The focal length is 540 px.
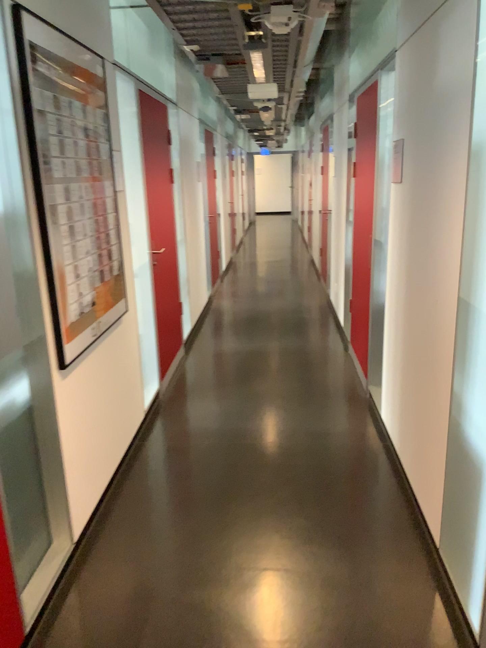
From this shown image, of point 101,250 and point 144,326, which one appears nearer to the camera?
point 101,250

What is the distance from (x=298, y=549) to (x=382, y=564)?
0.35 m

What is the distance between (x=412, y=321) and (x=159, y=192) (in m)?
2.35

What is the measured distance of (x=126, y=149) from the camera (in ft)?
10.6

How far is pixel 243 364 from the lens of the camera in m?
4.63

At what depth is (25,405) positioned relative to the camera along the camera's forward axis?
6.61ft

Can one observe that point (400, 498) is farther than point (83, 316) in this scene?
Yes

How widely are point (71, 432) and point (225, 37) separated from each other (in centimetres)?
252

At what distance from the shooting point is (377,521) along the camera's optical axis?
8.16 feet

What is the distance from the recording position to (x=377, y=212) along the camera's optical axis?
3592 millimetres

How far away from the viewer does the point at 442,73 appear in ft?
6.39

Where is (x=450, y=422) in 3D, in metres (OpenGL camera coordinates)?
(0.77, -0.39, -1.99)

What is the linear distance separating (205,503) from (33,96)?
1951 millimetres

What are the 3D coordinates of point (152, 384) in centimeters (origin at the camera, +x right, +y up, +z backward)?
(-63, -47, -375)

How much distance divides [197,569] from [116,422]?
94 centimetres

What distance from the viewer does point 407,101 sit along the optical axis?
8.30 ft

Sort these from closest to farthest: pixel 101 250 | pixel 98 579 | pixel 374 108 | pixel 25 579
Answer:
pixel 25 579 → pixel 98 579 → pixel 101 250 → pixel 374 108

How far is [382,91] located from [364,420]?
6.72ft

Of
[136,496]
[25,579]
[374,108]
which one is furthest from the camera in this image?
[374,108]

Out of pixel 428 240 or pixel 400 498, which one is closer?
pixel 428 240

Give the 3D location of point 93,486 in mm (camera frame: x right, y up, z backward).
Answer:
(-696, -793, -2527)

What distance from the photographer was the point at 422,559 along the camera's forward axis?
2225mm

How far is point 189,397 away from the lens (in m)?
3.98
